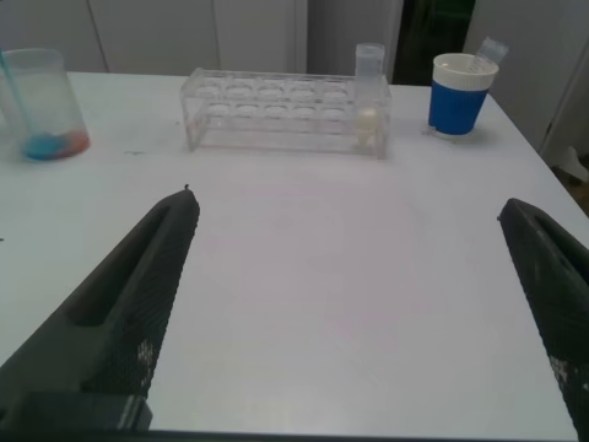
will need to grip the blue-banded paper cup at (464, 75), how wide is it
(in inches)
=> 2.5
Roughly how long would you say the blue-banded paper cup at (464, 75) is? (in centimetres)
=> 10.2
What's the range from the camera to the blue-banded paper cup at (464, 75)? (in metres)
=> 0.462
